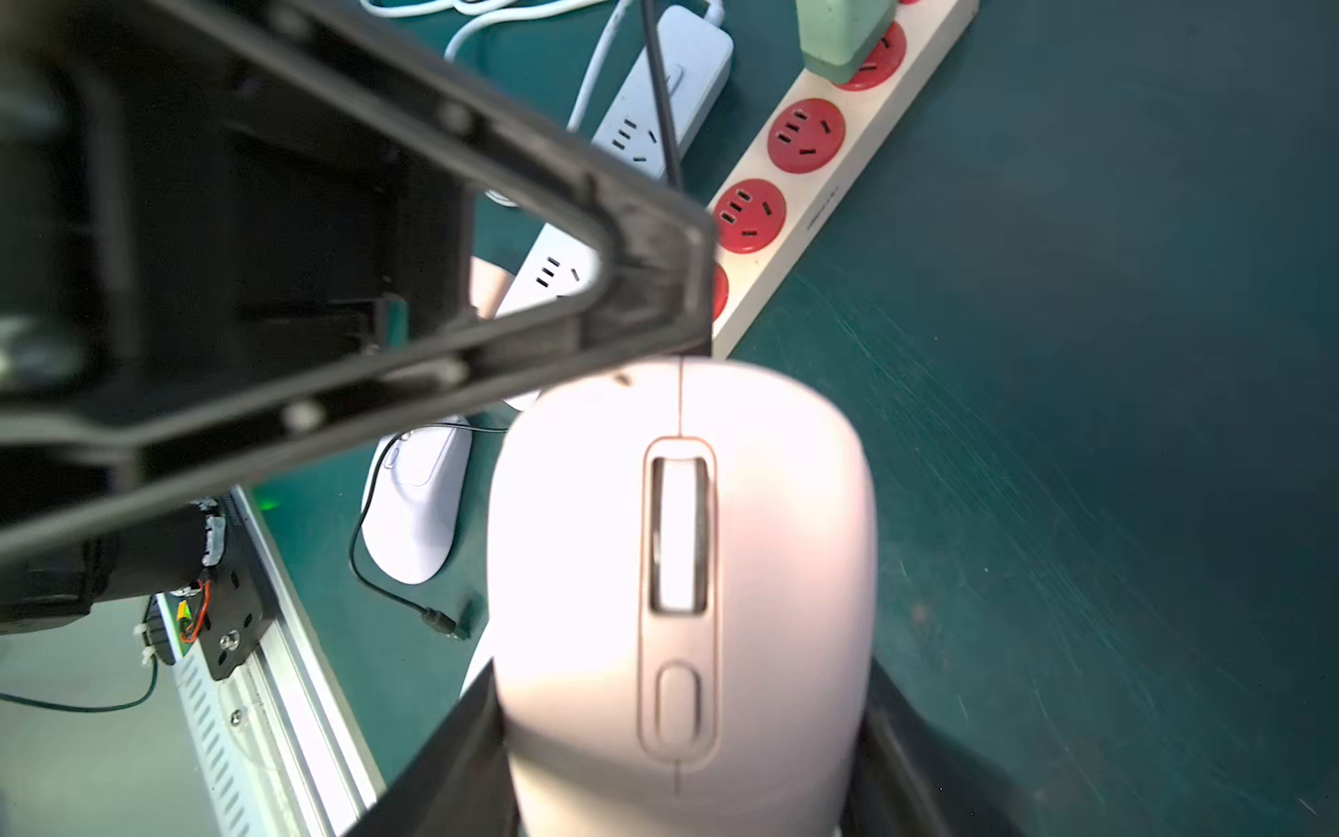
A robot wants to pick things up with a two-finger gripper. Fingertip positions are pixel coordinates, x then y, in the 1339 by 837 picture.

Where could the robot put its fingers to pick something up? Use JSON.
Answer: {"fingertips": [[422, 646], [480, 584]]}

